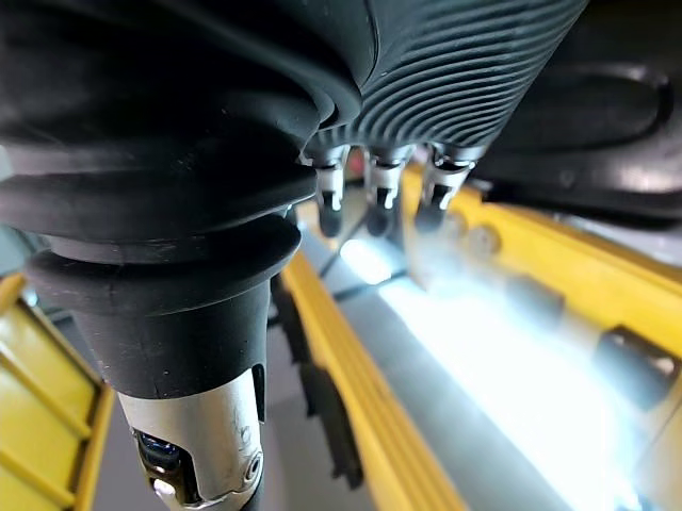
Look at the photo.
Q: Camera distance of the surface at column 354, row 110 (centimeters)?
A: Around 7.1 centimeters.
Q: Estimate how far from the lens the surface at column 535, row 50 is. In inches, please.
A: Around 2.9 inches.
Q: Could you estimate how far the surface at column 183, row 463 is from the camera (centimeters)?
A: Around 7.4 centimeters.
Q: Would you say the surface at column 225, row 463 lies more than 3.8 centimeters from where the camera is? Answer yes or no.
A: Yes.
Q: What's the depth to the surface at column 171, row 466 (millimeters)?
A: Around 73 millimeters.
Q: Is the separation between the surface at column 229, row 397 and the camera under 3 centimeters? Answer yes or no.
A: No.
